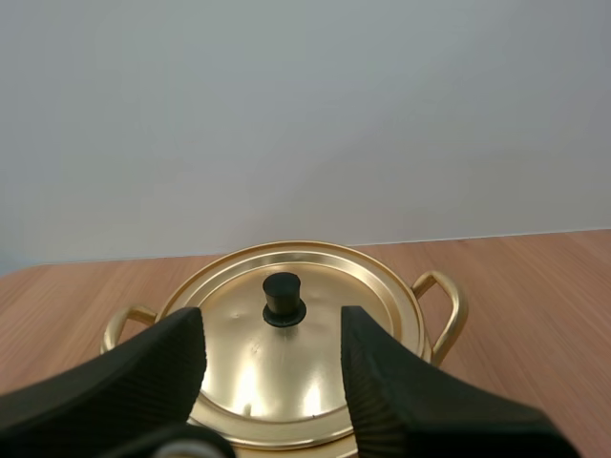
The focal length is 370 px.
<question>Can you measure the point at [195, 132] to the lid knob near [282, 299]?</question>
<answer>Taking depth into account, the point at [195, 132] and the lid knob near [282, 299] are 0.236 meters apart.</answer>
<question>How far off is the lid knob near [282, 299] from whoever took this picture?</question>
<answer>From the lens, the lid knob near [282, 299] is about 0.210 meters away.</answer>
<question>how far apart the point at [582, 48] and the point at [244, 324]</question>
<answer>Going straight from the point at [582, 48] to the point at [244, 324] covers 0.398 meters.</answer>
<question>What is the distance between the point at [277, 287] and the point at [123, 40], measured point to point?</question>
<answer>Straight-line distance, the point at [277, 287] to the point at [123, 40]: 0.277 meters.</answer>
